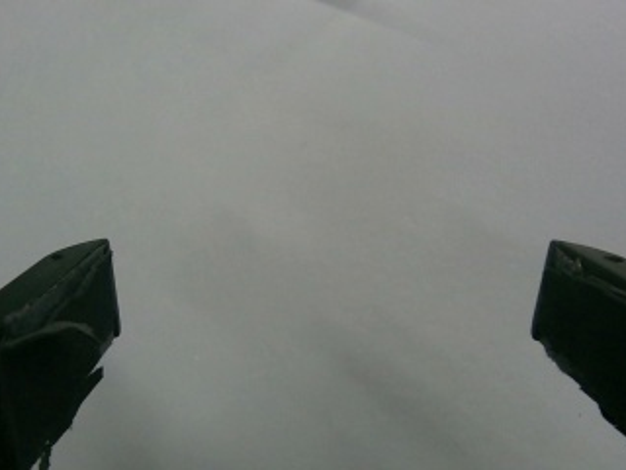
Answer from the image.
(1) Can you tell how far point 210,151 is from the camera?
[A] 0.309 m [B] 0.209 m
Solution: [B]
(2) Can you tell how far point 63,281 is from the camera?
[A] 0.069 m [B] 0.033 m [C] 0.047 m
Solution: [A]
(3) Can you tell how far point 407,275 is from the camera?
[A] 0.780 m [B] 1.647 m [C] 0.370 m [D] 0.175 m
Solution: [D]
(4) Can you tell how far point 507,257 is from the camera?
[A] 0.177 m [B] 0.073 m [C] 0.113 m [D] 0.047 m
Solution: [A]
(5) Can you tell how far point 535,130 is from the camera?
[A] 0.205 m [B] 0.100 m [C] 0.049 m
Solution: [A]
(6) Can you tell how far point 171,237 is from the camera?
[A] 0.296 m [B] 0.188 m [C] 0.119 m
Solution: [B]
